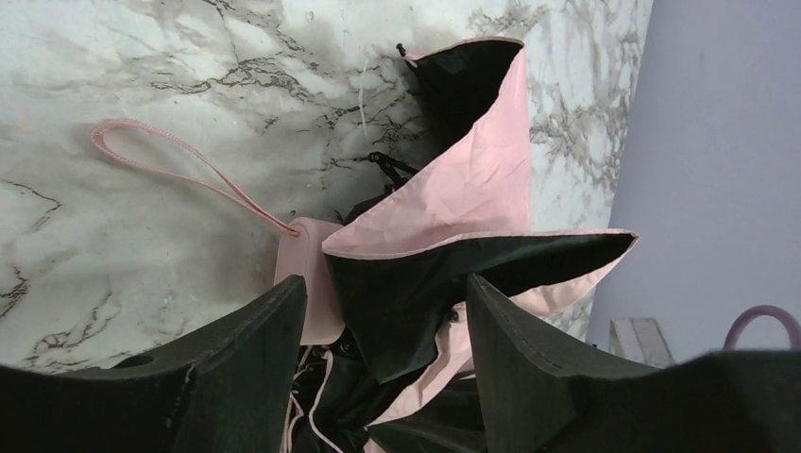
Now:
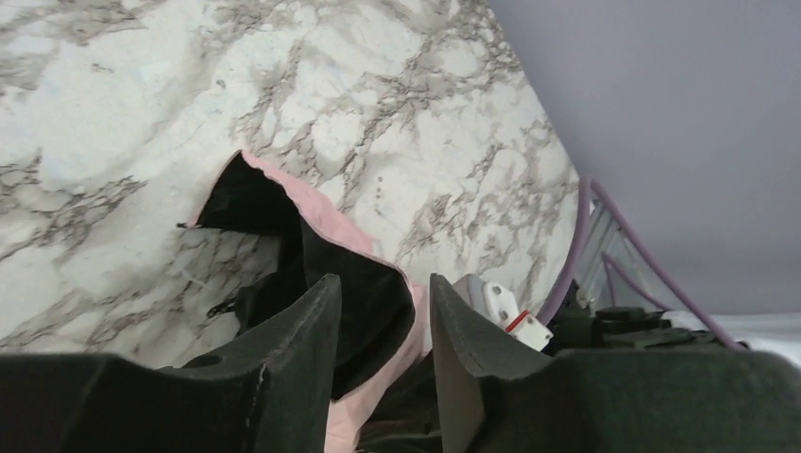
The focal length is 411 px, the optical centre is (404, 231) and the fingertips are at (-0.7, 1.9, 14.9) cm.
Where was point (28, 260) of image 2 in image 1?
out of view
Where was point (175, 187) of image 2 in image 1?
[412, 10]
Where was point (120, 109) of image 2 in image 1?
out of view
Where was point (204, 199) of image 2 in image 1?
[435, 46]
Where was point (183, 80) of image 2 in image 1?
out of view
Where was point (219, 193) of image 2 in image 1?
[459, 56]
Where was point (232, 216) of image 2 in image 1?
[439, 84]
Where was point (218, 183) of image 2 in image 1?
[465, 46]
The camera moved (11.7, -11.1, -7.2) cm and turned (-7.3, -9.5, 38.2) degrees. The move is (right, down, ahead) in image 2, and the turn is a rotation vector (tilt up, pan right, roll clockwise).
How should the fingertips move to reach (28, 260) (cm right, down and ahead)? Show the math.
In image 1: out of view, so can't triangulate
Depth ≈ 23.8 cm
Right of the camera ≈ -22.1 cm
Down from the camera ≈ 1.8 cm
From the fingertips = (right, down, depth) − fingertips = (-22.1, 1.8, 23.8) − (-0.7, 1.9, 14.9) = (-21.4, -0.1, 8.9) cm
Between the fingers? no
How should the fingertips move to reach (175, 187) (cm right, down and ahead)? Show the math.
In image 1: (412, 10)
Lens distortion: small
Corrected for the turn = (412, 10) rotated by (7.3, 9.5, -38.2) degrees = (313, -32)
Shift in y = -32 − 187 = -219 px
Pixels from centre = -32 − 231 = -263 px
Depth = (focal length × move down − pixels from centre × move ahead) ÷ shift = (411 × (-11.1) − (-263) × (-7.2)) ÷ (-219) = (-4562.1 − 1893.6) ÷ (-219) = -6455.7 ÷ (-219) = 29.5 cm
Right of the camera ≈ -16.6 cm
Down from the camera ≈ -3.2 cm
From the fingertips = (right, down, depth) − fingertips = (-16.6, -3.2, 29.5) − (-0.7, 1.9, 14.9) = (-15.9, -5.1, 14.6) cm
Between the fingers? no
